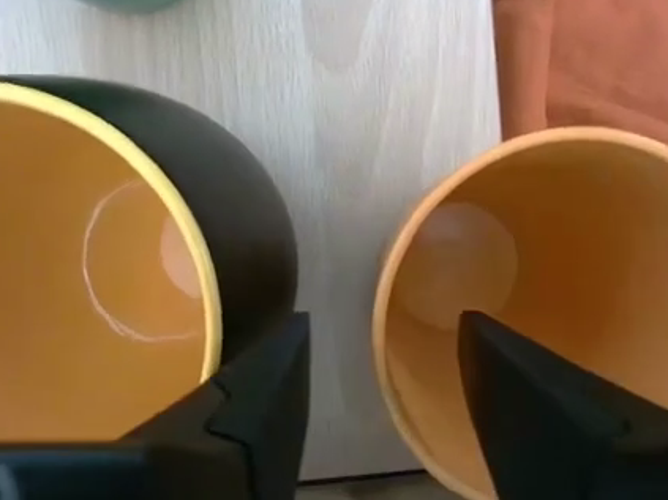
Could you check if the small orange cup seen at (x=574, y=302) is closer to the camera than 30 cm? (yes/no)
Yes.
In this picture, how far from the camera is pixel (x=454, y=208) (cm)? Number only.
19.5
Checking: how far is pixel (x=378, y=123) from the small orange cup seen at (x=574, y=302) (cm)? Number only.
9.9
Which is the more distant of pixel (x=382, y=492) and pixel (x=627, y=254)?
pixel (x=382, y=492)
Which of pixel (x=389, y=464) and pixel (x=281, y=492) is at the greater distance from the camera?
pixel (x=389, y=464)
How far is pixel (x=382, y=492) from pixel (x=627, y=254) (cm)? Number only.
13.1
